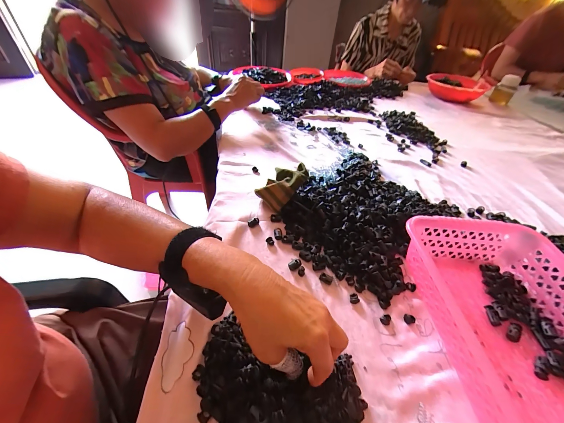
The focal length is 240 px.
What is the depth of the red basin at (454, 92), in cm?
109.1
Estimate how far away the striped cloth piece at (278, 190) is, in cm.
46.6
